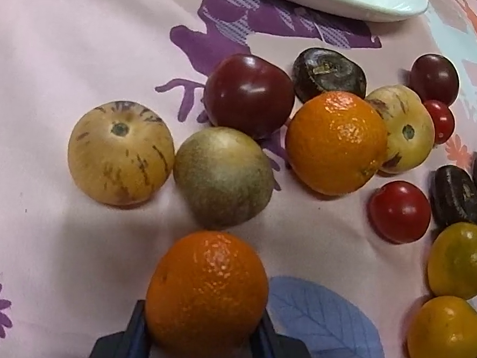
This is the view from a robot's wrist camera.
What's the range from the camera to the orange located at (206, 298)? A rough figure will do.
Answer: 94 millimeters
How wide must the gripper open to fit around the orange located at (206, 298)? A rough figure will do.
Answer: 36 millimeters
